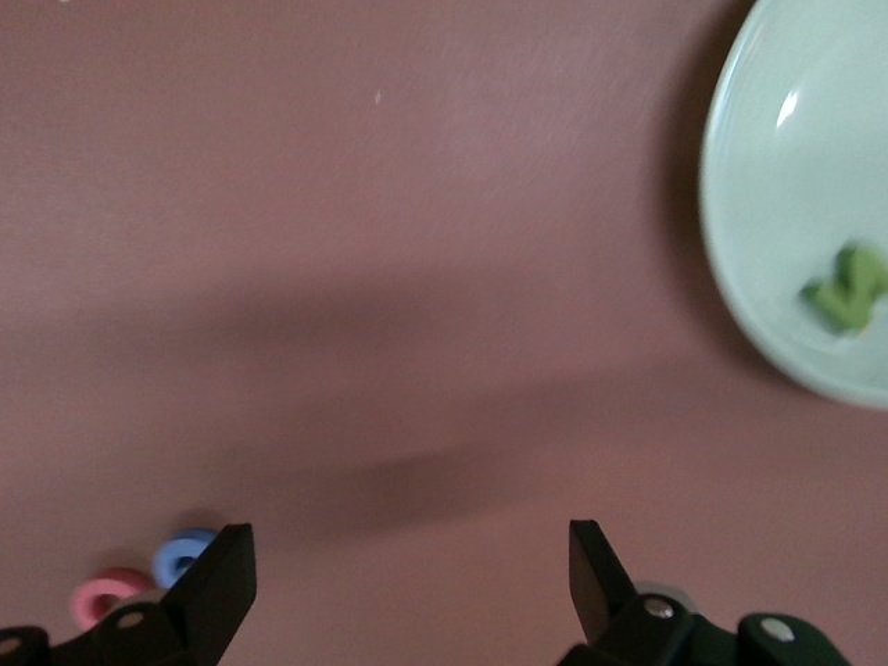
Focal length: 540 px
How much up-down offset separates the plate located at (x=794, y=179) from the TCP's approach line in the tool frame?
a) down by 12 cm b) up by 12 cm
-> b
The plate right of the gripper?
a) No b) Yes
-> b
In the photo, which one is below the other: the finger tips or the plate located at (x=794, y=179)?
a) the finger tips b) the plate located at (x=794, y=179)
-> a
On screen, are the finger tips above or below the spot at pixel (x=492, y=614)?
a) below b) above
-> b
